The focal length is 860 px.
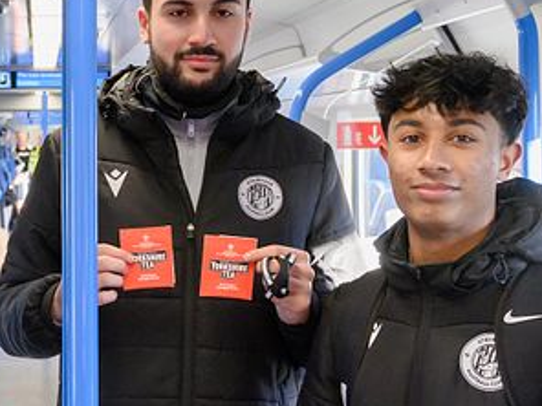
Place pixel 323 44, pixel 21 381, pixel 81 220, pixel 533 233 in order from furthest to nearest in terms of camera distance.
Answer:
pixel 21 381 → pixel 323 44 → pixel 533 233 → pixel 81 220

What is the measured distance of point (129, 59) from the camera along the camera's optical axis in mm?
10239

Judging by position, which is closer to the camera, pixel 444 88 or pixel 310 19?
pixel 444 88

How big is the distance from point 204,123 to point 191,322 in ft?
1.41

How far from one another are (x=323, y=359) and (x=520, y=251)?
0.42m

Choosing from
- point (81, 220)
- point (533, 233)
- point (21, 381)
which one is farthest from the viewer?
point (21, 381)

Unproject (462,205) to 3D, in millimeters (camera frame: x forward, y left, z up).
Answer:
(1727, -352, -3)

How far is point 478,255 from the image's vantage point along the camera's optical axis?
5.45ft

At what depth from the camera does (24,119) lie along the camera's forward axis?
70.3 ft

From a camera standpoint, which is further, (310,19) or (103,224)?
(310,19)

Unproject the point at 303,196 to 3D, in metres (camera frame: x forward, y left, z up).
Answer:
(1.88, -0.06, 0.01)

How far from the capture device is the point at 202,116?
182cm

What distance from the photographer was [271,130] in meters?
1.91

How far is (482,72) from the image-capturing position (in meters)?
1.77

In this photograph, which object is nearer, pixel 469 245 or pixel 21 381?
pixel 469 245

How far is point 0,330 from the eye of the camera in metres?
1.82

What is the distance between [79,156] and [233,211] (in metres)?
0.79

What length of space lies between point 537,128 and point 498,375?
178 centimetres

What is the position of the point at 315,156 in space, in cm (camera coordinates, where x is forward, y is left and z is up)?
(193, -9, 10)

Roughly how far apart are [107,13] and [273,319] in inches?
209

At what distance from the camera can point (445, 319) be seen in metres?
1.69

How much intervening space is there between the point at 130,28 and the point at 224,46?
235 inches

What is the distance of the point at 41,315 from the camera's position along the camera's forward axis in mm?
1715
